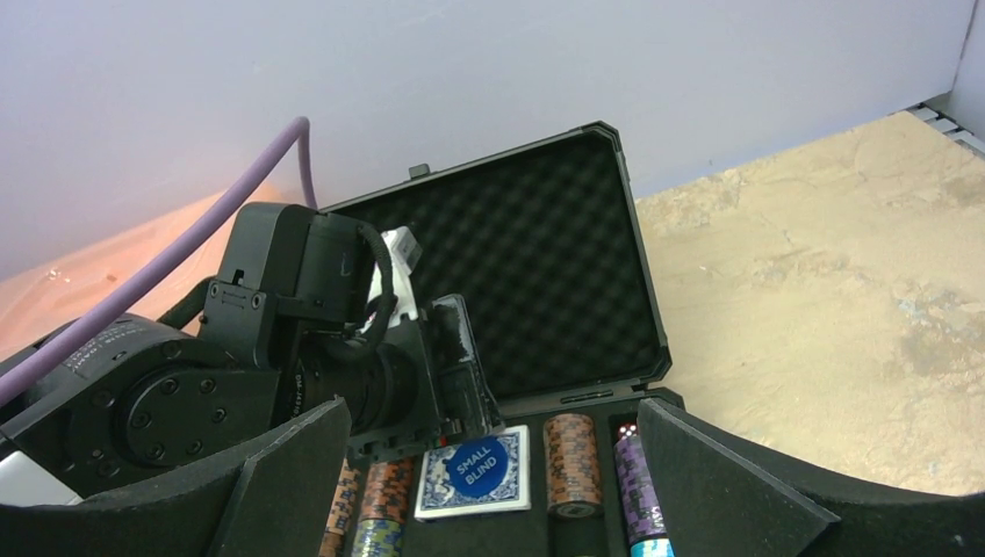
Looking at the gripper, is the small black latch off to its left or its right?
With the gripper as reference, the small black latch sits to the left.
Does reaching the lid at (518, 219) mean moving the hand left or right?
To center on the lid, the arm must translate right.
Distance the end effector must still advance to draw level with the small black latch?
The gripper's remaining advance to be level with the small black latch is 0.303 m.
